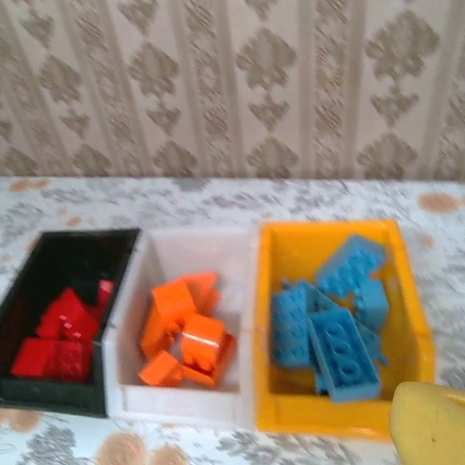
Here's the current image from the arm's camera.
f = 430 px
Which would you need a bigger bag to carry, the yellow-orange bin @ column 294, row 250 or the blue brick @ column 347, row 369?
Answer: the yellow-orange bin
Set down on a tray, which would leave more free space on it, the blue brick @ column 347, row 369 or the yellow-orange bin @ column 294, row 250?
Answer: the blue brick
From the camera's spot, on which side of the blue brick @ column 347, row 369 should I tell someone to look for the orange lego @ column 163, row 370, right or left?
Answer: left
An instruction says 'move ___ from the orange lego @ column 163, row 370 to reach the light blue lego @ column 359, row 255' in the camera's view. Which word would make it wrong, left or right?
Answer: left
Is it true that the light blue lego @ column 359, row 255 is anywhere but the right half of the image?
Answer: no
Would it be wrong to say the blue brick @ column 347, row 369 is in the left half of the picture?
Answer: yes
